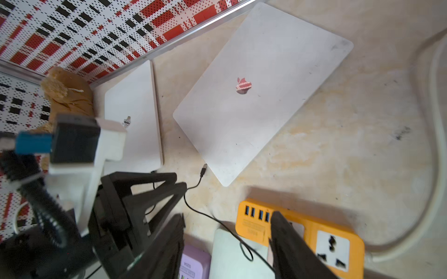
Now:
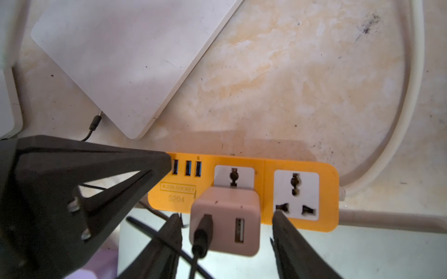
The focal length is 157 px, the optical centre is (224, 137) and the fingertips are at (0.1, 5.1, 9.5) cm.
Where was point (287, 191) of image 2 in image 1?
[325, 246]
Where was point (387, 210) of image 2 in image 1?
out of view
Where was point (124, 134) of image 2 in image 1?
[220, 182]
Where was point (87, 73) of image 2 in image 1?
[201, 142]
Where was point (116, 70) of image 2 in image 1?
[218, 143]
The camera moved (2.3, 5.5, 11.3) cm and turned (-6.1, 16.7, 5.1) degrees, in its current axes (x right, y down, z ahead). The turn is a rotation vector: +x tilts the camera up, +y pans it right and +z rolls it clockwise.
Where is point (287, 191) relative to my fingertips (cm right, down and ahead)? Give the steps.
In image 1: (325, 246)
Lens distortion: small
Corrected for the turn = (325, 246) rotated by (6.1, -16.7, -5.1) degrees = (272, 205)
Parallax in x = 272 − 287 = -15 px
Pixels from centre = 272 − 224 = 48 px
Depth = (focal length × move right − pixels from centre × move ahead) ÷ parallax = (157 × 2.3 − 48 × 11.3) ÷ (-15) = (361.1 − 542.4) ÷ (-15) = -181.3 ÷ (-15) = 12.1 cm
Right of the camera ≈ 4.8 cm
Down from the camera ≈ 3.9 cm
From the fingertips = (right, down, depth) − fingertips = (4.8, 3.9, 12.1) − (0.1, 5.1, 9.5) = (4.7, -1.2, 2.6) cm
Would closing now pinch that exact spot? no
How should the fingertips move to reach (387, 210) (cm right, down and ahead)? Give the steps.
In image 1: out of view, so can't triangulate
Estimated depth ≈ 13.8 cm
Right of the camera ≈ 14.4 cm
Down from the camera ≈ 6.1 cm
From the fingertips = (right, down, depth) − fingertips = (14.4, 6.1, 13.8) − (0.1, 5.1, 9.5) = (14.3, 1.0, 4.3) cm
Would closing now pinch that exact spot? no
